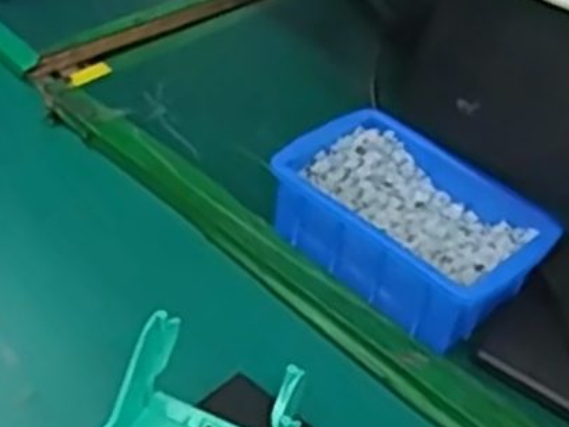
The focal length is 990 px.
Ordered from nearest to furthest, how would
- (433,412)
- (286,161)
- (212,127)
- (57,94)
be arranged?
(433,412)
(286,161)
(57,94)
(212,127)

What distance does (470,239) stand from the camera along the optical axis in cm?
57.4

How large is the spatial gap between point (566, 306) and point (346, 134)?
16.1 centimetres

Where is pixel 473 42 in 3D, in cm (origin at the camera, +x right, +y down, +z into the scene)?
(10.5, -9.5, 55.2)

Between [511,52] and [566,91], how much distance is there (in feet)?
0.121

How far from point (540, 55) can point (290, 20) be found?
32.1 centimetres

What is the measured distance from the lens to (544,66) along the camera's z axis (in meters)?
0.520

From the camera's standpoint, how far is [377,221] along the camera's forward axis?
58.1cm

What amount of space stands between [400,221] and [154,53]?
0.873 feet

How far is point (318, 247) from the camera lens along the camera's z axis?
22.92 inches

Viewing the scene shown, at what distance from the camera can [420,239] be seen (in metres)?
0.567

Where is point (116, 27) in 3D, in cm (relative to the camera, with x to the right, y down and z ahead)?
(-13.1, -14.5, 76.1)

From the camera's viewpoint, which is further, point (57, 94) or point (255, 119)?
point (255, 119)

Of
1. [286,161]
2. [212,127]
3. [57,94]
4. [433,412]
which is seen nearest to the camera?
[433,412]

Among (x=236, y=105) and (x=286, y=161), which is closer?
(x=286, y=161)

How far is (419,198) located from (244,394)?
0.538ft

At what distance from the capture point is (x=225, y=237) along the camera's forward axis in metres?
0.593

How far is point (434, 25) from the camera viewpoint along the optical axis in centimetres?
58.3

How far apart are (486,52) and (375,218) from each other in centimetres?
11.4

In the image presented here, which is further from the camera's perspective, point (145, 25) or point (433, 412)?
point (145, 25)

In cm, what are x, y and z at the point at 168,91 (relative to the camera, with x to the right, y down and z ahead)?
(-8.7, -9.1, 73.3)

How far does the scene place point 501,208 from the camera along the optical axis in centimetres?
59.5

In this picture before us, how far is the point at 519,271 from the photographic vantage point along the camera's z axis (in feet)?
1.753
